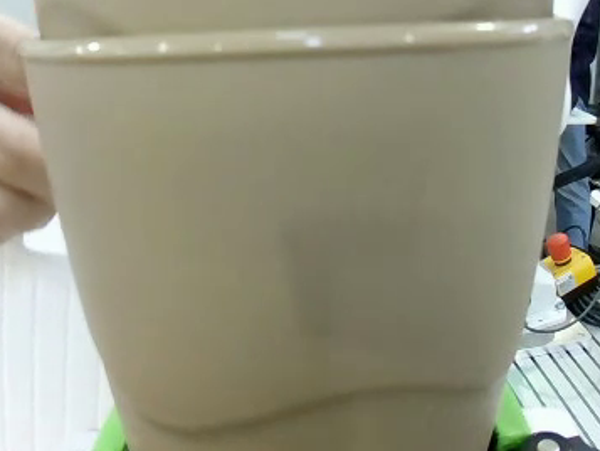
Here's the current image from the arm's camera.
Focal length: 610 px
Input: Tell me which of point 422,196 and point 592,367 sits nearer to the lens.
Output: Point 422,196
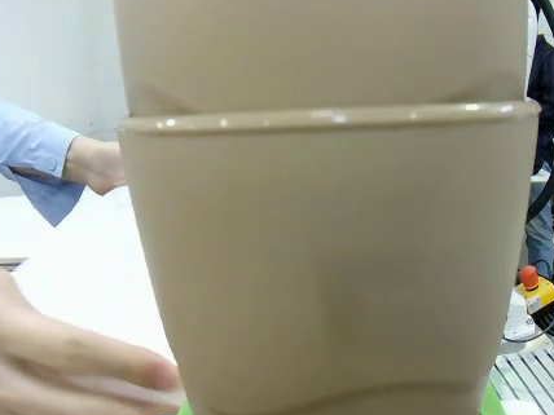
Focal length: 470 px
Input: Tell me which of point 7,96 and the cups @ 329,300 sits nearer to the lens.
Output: The cups @ 329,300
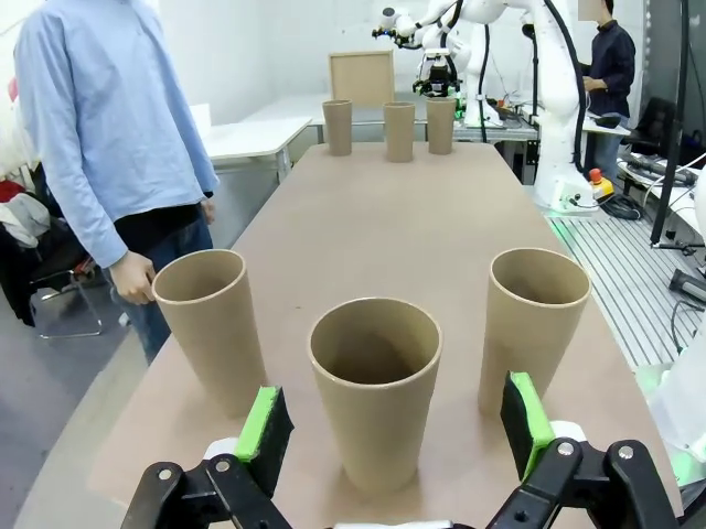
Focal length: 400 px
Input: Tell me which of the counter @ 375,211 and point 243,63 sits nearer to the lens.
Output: The counter @ 375,211
